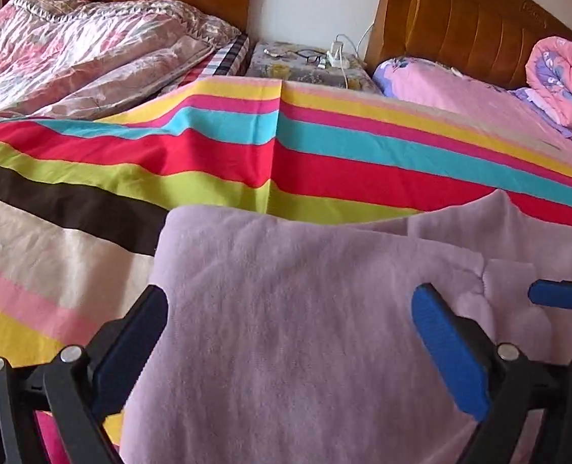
(1) the depth at the spot at 478,275?
Solution: Approximately 18.1 centimeters.
(2) the depth at the spot at 191,237?
Solution: Approximately 18.0 centimeters.
(3) the depth at the spot at 163,251?
Solution: Approximately 17.9 centimeters.
(4) the depth at the spot at 194,29?
Solution: Approximately 102.2 centimeters.
